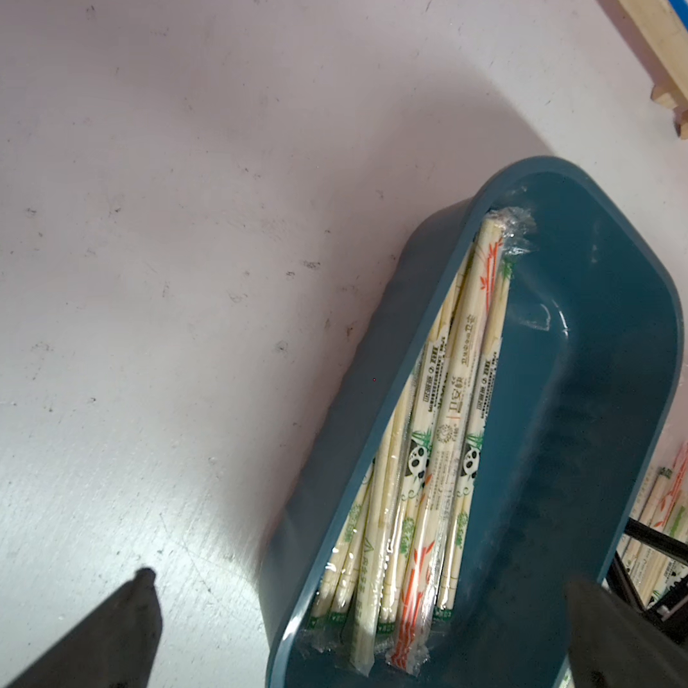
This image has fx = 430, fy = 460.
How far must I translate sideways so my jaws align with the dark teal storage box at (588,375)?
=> For the dark teal storage box at (588,375): 5.6 inches right.
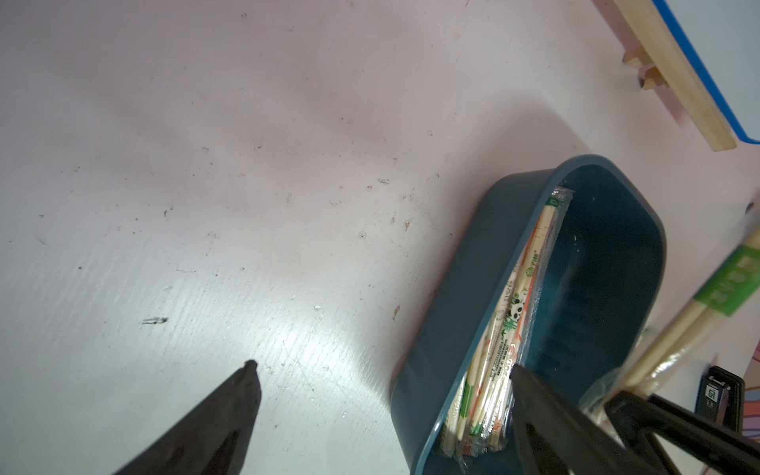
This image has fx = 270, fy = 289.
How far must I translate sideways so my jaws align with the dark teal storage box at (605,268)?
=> For the dark teal storage box at (605,268): 8.5 inches right.
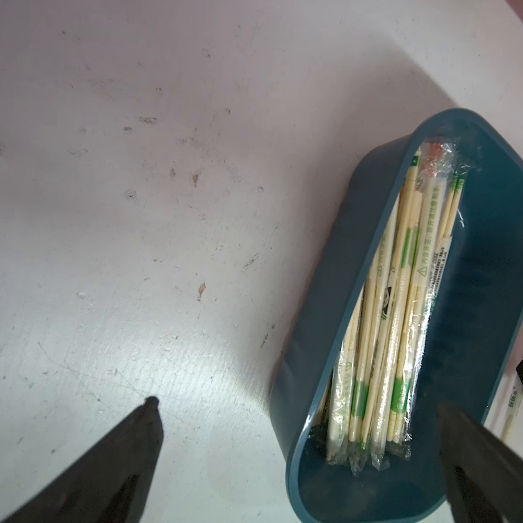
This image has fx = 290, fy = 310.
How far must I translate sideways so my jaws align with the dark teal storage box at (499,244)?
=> For the dark teal storage box at (499,244): 6.9 inches right.
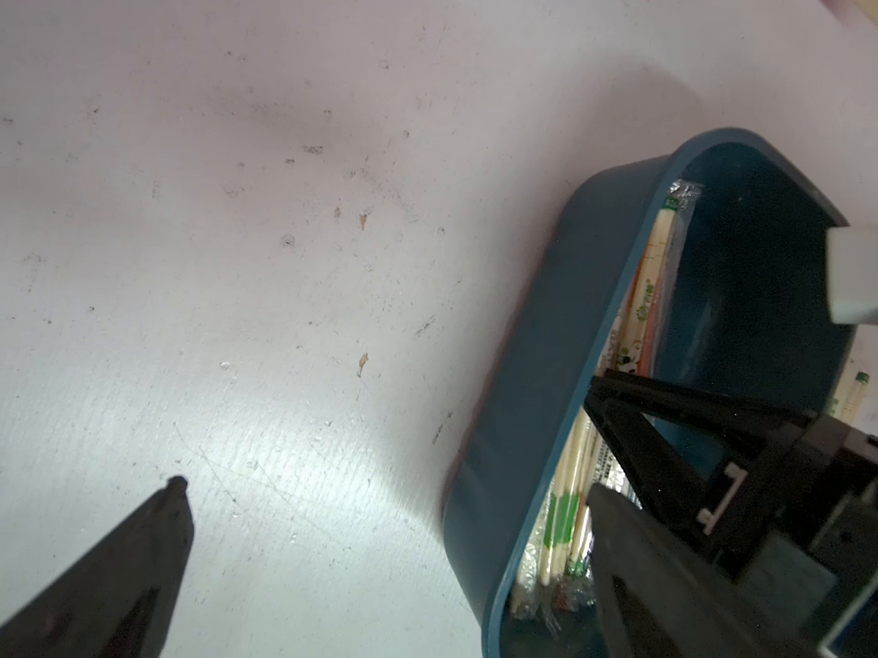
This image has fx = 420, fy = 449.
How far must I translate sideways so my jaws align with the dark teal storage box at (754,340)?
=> For the dark teal storage box at (754,340): 8.8 inches right.
